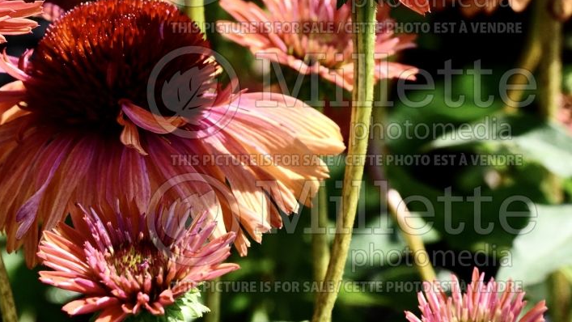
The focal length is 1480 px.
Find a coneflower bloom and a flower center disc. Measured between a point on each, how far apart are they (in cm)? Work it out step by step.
Coneflower bloom: pixel (133, 127), depth ≈ 29.1 cm
Flower center disc: pixel (116, 63), depth ≈ 30.5 cm
Offset across the image ≈ 1.3 cm
Depth offset = 30.5 − 29.1 = 1.4 cm
Distance = √(offset across the image² + depth offset²) = √(1.3² + 1.4²) = 1.9 cm
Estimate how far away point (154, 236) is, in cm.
27.3
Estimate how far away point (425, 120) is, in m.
0.46
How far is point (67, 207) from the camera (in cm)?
28.5
